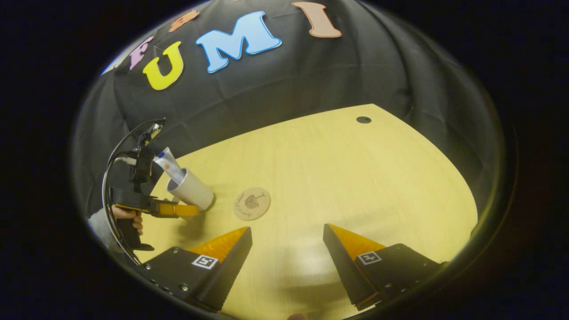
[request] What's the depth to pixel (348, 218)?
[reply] About 222 mm.
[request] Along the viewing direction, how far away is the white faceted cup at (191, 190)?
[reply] About 283 mm.
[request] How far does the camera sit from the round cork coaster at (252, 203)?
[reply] About 314 mm.
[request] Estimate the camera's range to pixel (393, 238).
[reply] About 155 mm.
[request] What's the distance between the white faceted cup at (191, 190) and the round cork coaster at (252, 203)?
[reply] About 153 mm.
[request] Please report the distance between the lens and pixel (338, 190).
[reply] About 274 mm.
